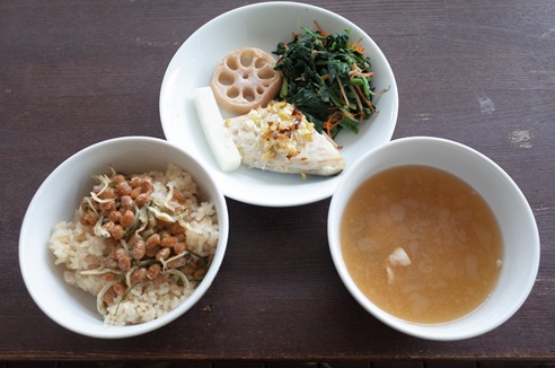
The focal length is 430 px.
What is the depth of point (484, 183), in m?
0.296
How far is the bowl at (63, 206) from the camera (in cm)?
33.1
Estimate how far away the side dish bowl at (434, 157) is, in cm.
32.9
